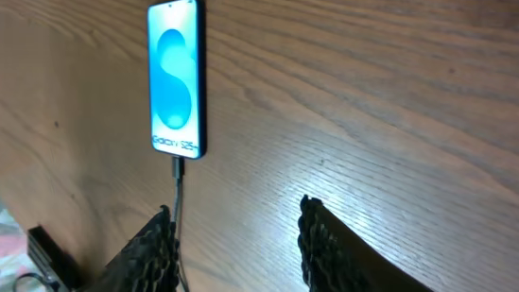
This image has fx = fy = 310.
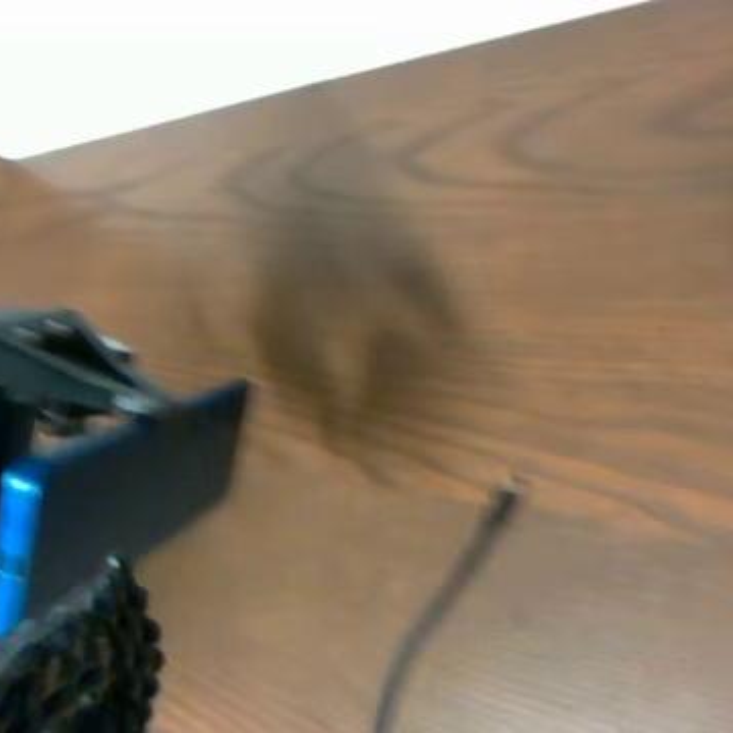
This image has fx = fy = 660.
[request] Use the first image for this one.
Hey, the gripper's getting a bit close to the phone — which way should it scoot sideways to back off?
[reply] right
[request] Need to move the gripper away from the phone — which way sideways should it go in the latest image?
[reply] right
